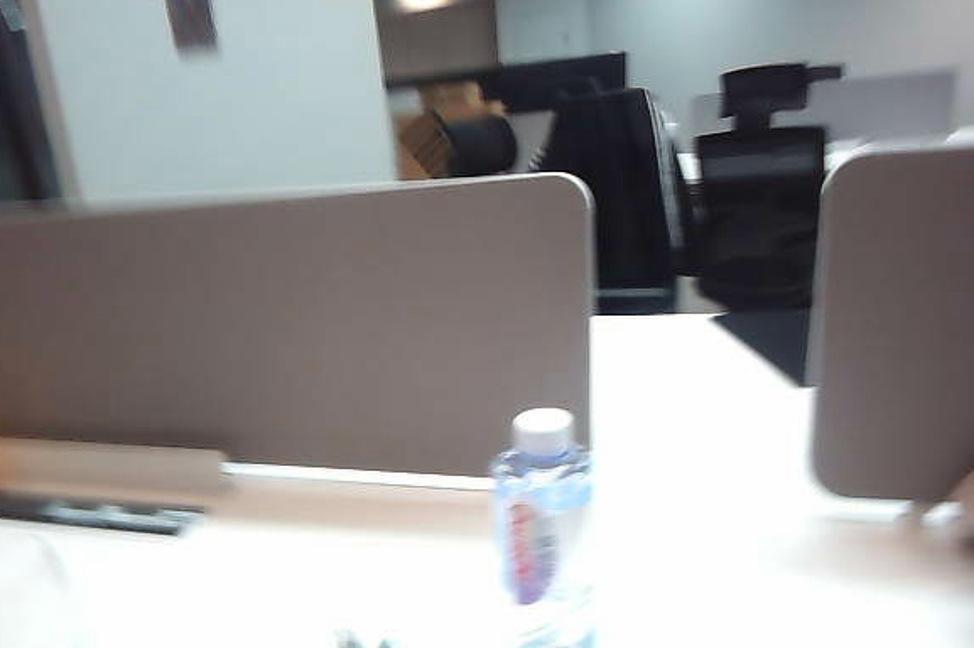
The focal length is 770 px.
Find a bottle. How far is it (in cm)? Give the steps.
Location: (544, 476)
Endpoints: (507, 586), (590, 584)
Apparent size = sqrt((590 - 507)^2 + (586 - 584)^2) = 83 px
Physical size ≈ 5.2 cm
Distance from the camera = focal length * physical size / apparent size = 770 * 5.2 / 83 = 48.2 cm
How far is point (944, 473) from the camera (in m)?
0.69
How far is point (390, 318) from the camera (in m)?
0.80
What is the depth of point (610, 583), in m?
0.68
